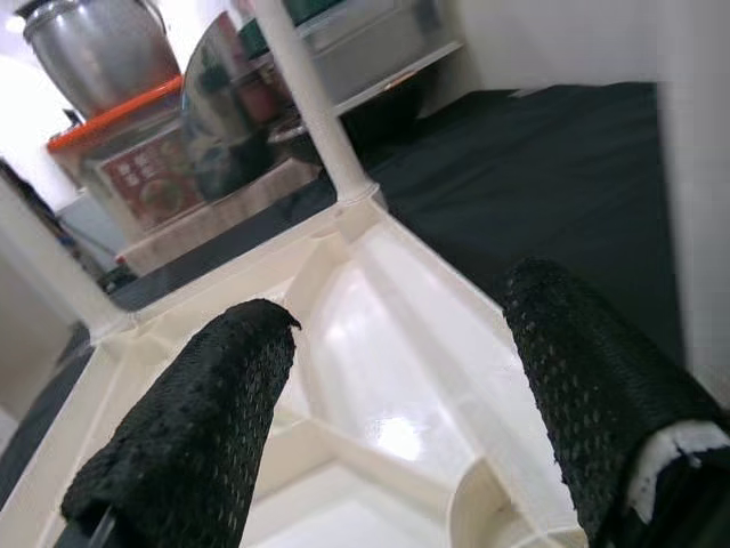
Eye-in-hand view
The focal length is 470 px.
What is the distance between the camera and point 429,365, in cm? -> About 29 cm.
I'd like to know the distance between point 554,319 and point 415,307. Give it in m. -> They're about 0.28 m apart.
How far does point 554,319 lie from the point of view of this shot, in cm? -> I'd say 8 cm.
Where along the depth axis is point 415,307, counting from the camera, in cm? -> The depth is 36 cm.
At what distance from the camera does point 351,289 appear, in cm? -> Somewhere near 43 cm.
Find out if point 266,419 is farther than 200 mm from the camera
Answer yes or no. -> No.
